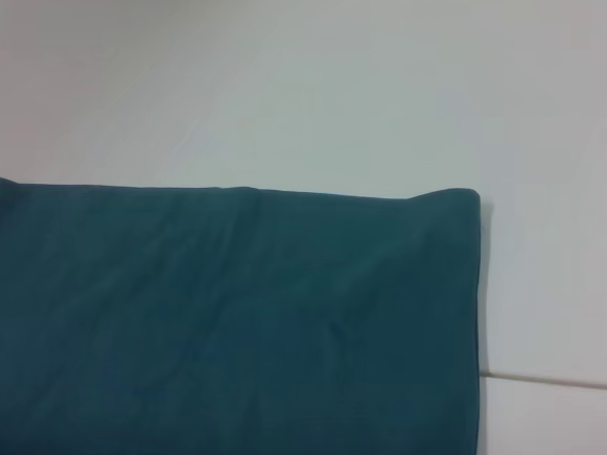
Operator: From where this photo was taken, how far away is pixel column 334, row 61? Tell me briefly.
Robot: 59.2 cm.
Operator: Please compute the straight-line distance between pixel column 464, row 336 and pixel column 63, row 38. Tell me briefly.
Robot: approx 55.2 cm
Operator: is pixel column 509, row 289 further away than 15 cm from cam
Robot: Yes
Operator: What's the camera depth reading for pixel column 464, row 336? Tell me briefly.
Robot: That's 34.2 cm.
